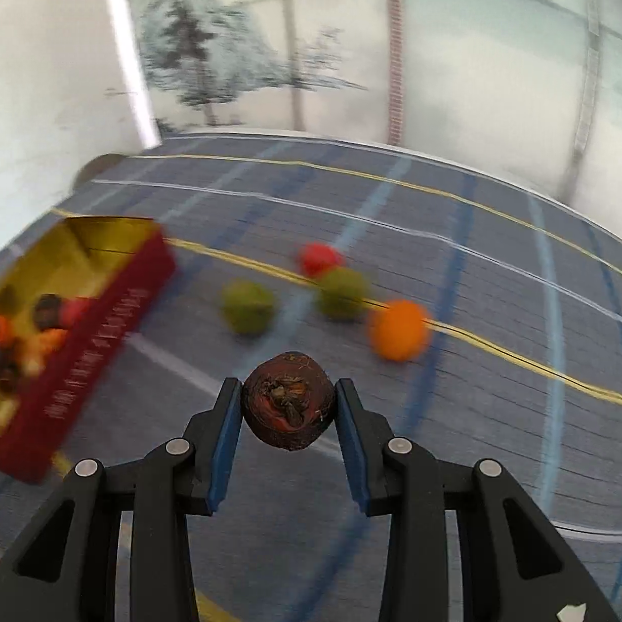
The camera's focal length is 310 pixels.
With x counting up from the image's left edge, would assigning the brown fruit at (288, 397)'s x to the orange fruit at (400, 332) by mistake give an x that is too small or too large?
too small
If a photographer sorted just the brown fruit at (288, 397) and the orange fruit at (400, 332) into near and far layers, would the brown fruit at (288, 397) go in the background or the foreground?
the foreground
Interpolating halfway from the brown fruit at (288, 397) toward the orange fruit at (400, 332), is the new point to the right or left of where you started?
right
